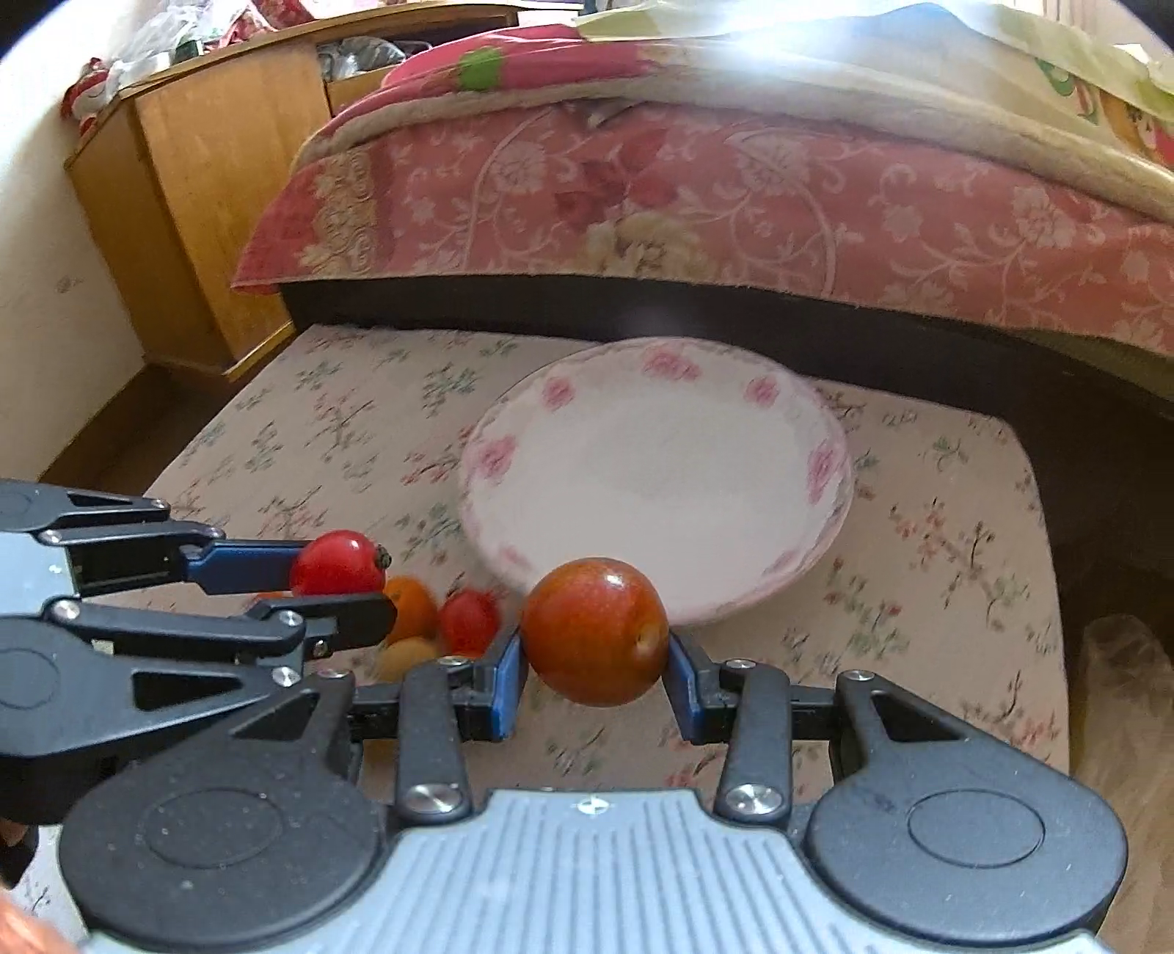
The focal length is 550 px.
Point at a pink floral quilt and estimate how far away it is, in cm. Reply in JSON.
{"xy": [698, 191], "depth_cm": 27.6}
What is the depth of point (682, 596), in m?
0.215
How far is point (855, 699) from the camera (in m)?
0.079
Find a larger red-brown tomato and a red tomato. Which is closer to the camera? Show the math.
Larger red-brown tomato: pixel (595, 630), depth ~ 12.0 cm
Red tomato: pixel (470, 621), depth ~ 21.0 cm
Comparison: 12.0 < 21.0
Closer: larger red-brown tomato
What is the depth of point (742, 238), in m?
0.280
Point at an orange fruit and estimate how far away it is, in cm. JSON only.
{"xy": [412, 606], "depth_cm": 22.0}
